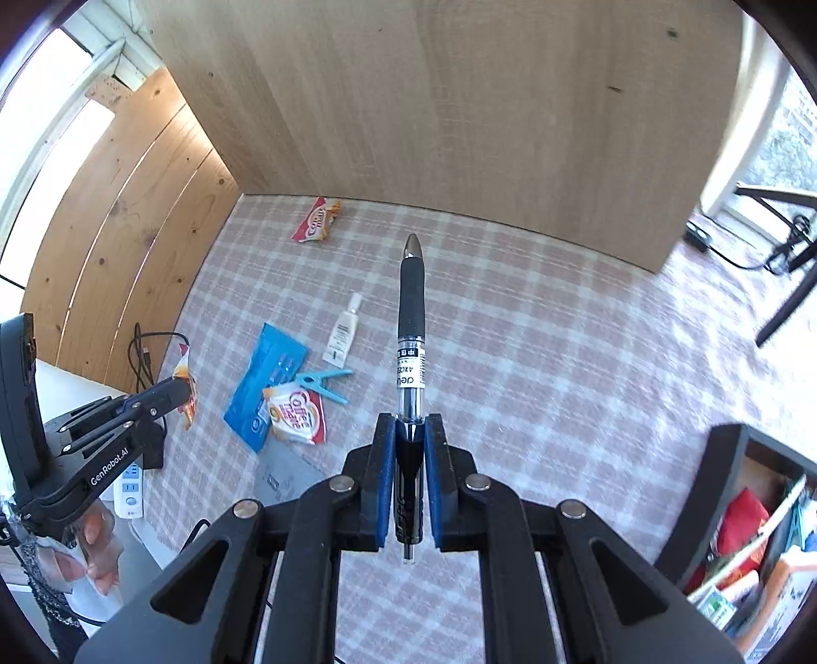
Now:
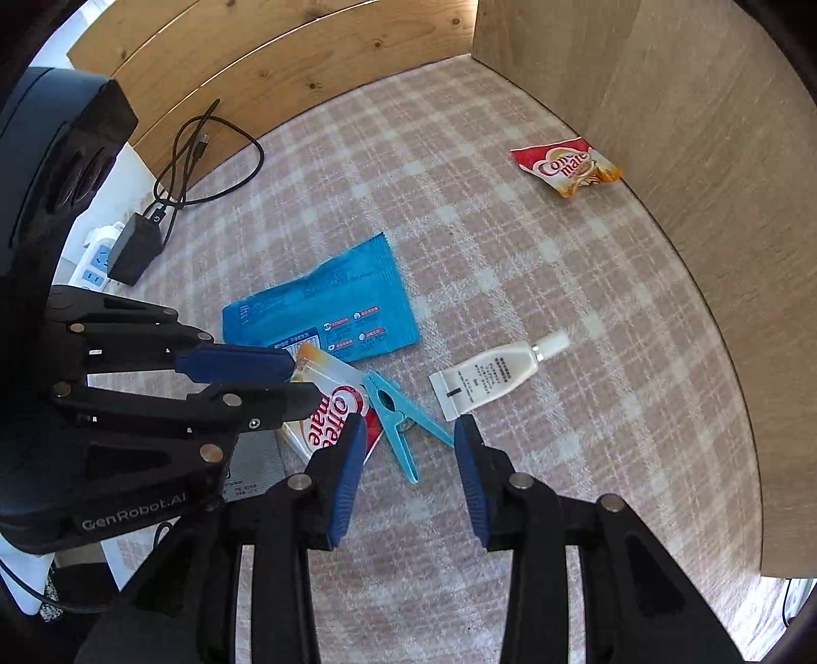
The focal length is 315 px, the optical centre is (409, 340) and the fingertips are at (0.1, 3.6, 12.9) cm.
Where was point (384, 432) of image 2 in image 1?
[320, 395]
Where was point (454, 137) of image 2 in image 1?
[265, 254]
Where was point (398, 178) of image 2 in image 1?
[255, 295]
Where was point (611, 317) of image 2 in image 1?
[378, 266]
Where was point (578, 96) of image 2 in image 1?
[298, 172]
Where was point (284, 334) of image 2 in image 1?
[258, 399]
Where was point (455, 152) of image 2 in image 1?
[270, 261]
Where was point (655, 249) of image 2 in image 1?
[384, 214]
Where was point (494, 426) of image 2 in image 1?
[361, 353]
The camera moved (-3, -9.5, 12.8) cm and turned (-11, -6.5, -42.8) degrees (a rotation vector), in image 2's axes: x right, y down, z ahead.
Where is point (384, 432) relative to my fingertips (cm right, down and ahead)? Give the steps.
Same point in image 1: (320, 395)
Lens distortion: small
With the camera's turn undone = (320, 395) rotated by (11, 6.5, 42.8) degrees = (362, 278)
Parallax in y = 278 - 432 = -154 px
Pixels from centre = 278 - 340 = -62 px
Depth = (focal length * move down - pixels from centre * move ahead) / parallax = (315 * (-9.5) - (-62) * 12.8) / (-154) = (-2992.5 - (-793.6)) / (-154) = -2198.9 / (-154) = 14.3 cm
Right of the camera = (x - centre x) * depth / focal length = (384 - 409) * 14.3 / 315 = -1.1 cm
Down from the camera = (y - centre y) * depth / focal length = (432 - 340) * 14.3 / 315 = 4.2 cm
From the fingertips = (right, down, depth) - fingertips = (-1.1, 4.2, 14.3) - (0.1, 3.6, 12.9) = (-1.2, 0.6, 1.4) cm
Is that point where the fingertips would close? maybe
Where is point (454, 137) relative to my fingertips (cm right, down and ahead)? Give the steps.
Same point in image 1: (265, 254)
Lens distortion: too large to triangulate
Estimated depth ~ 18.2 cm
Right of the camera ~ 3.0 cm
Down from the camera ~ -14.0 cm
From the fingertips = (right, down, depth) - fingertips = (3.0, -14.0, 18.2) - (0.1, 3.6, 12.9) = (2.9, -17.6, 5.3) cm
Is that point where the fingertips would close? no
